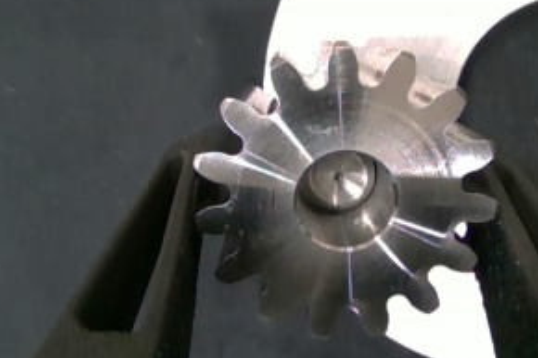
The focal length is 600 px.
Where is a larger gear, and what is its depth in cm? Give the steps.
Position in the image: (349, 203)
Endpoints: (335, 43), (353, 309)
Apparent size = √((353 − 335)² + (309 − 43)²) = 267 px
Real size ≈ 4.5 cm
Distance = focal length × real size ÷ apparent size = 600 × 4.5 ÷ 267 = 10.1 cm
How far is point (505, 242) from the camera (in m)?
0.094
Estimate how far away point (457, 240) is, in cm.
10.1
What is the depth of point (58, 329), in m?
0.075
